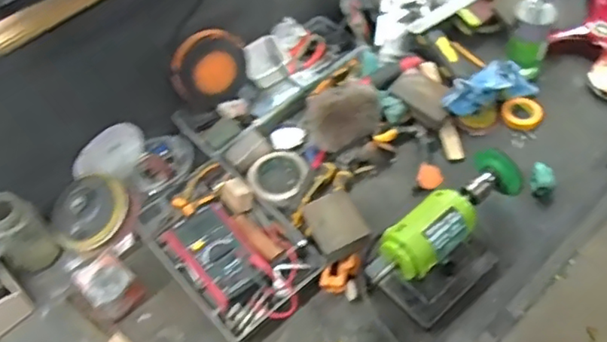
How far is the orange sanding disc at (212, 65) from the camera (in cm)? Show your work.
Edges: (207, 28), (207, 111)
Real size ≈ 13.4 cm
Apparent size = 111 − 28 = 83 px
Focal length ≈ 590 px
Distance from the camera = focal length × real size / apparent size = 590 × 13.4 / 83 = 95.3 cm
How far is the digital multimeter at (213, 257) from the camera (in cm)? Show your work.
Edges: (186, 218), (245, 291)
Real size ≈ 13.4 cm
Apparent size = √((245 − 186)² + (291 − 218)²) = 94 px
Distance from the camera = focal length × real size / apparent size = 590 × 13.4 / 94 = 84.1 cm
